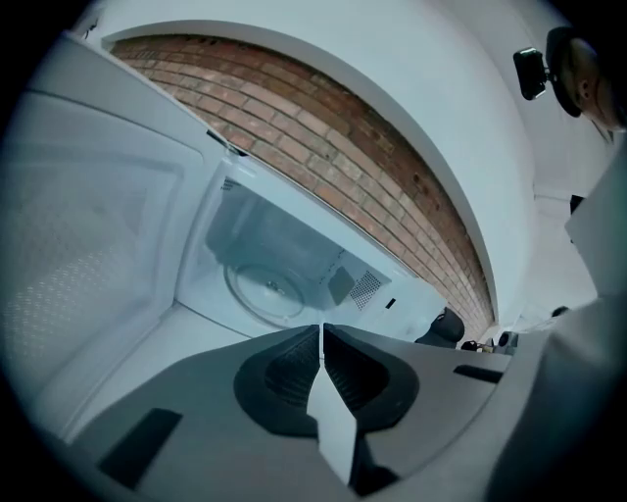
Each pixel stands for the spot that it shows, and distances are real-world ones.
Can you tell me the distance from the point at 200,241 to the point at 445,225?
0.925m

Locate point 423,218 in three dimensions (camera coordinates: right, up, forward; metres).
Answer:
(0.478, 0.142, 0.579)

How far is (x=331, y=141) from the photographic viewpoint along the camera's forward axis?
0.437 meters

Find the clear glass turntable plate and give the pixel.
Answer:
(266, 291)

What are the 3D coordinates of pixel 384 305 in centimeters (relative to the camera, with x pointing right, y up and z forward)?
(11.6, -9.7, 23.6)

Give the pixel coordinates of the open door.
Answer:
[88, 255]

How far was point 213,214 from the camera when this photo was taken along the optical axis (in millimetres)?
157

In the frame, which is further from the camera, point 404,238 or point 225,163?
point 404,238

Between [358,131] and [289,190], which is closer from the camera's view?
[289,190]

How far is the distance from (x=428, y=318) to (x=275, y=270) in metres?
0.381

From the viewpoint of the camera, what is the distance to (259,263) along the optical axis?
1.280 ft

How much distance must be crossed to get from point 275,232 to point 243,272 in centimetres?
15.4

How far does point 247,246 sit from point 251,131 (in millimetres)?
381

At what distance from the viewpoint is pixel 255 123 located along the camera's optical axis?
1.251 ft

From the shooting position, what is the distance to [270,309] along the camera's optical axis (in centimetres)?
27.7

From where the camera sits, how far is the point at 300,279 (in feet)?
1.438

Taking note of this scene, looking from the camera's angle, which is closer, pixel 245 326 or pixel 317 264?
pixel 245 326

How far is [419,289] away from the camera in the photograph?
21.5 centimetres

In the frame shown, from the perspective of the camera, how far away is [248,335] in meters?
0.232
